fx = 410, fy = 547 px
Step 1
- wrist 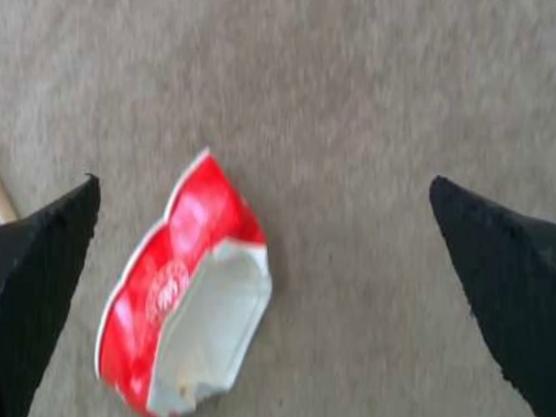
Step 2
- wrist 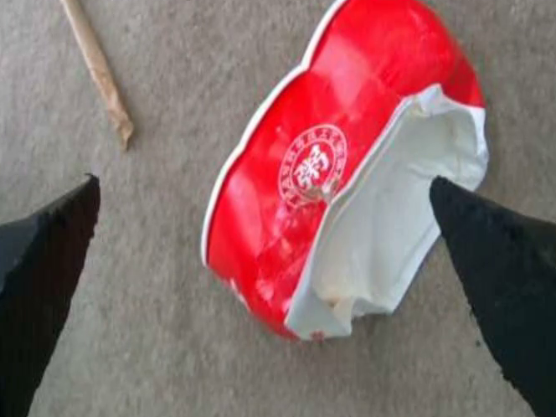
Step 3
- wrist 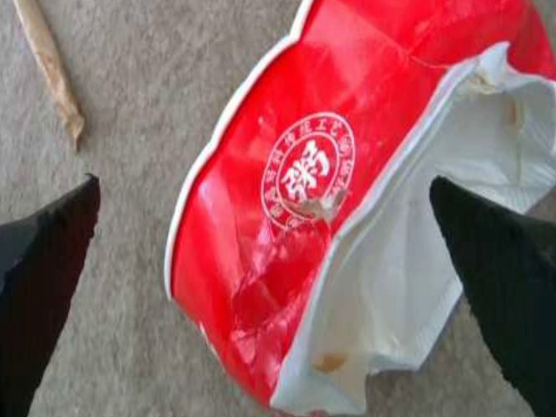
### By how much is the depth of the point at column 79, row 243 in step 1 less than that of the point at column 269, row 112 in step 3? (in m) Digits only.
0.067

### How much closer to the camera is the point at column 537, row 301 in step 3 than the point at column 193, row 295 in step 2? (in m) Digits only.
0.183

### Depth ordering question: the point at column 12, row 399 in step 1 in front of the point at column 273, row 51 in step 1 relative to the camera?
Yep

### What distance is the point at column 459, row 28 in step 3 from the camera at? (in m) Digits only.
0.127

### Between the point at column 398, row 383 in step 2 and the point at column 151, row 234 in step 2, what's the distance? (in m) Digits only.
0.179

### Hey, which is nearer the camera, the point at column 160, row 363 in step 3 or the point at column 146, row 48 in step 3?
point at column 160, row 363 in step 3

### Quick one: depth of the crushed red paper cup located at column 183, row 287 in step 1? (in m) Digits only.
0.288

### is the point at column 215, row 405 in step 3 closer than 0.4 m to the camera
Yep

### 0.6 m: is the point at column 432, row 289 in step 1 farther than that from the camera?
Nope

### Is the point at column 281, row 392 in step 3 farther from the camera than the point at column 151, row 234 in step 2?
Nope

